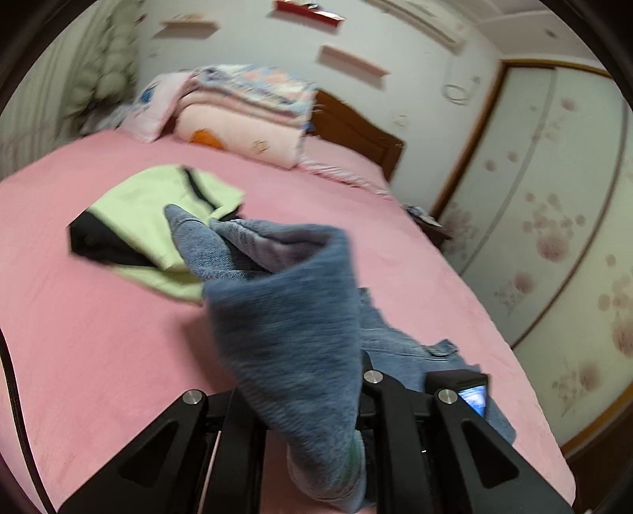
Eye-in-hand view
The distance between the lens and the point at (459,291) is 0.72 metres.
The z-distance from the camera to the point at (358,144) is 1.53 metres.
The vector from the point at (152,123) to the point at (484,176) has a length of 2.20 metres.
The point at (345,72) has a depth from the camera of 1.31 metres.
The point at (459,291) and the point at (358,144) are 1.25 metres apart.
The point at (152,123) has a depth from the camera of 0.78 metres.
